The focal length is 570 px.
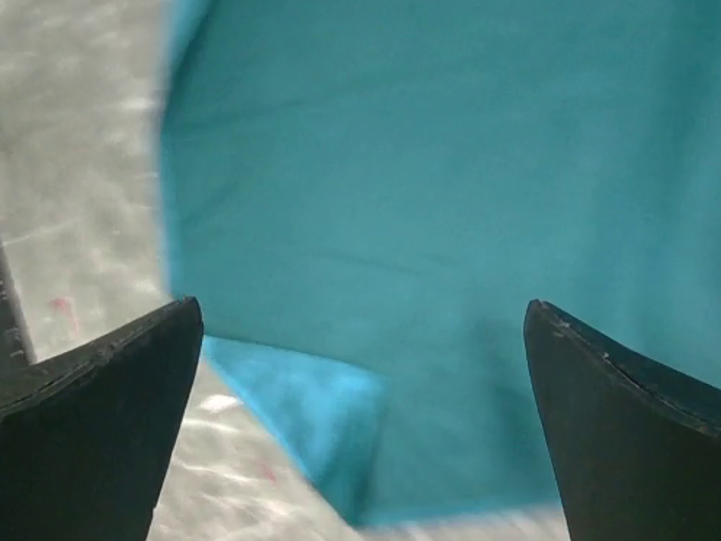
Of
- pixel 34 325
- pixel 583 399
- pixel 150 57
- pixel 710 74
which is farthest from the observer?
pixel 34 325

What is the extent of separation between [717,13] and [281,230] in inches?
10.63

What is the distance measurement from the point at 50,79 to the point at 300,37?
0.170 m

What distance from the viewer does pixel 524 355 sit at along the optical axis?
1.048 ft

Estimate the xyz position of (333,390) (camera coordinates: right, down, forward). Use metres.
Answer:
(-0.016, 0.070, 0.341)

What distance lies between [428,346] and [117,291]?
0.652 feet

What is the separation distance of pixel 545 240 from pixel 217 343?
0.204 meters

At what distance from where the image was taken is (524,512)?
32.3 cm

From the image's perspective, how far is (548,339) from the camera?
0.428ft

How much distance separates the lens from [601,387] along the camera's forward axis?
0.323 feet

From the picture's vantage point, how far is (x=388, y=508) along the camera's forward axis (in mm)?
338

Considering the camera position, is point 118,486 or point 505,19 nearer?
point 118,486

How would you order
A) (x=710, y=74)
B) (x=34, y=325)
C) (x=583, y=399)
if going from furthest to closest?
(x=34, y=325)
(x=710, y=74)
(x=583, y=399)

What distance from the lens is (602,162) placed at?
0.307 meters

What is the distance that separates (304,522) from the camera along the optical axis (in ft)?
1.143

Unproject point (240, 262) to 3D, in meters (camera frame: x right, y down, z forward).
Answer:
(-0.073, -0.005, 0.350)

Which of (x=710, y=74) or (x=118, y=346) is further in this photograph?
(x=710, y=74)

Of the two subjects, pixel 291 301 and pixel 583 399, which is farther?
pixel 291 301

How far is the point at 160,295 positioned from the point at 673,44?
332 mm

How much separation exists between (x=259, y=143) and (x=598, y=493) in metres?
0.289

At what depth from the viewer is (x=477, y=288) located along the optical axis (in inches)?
12.71

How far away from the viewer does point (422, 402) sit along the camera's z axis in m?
0.332

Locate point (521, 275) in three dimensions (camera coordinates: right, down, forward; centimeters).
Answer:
(9.0, 0.3, 31.8)
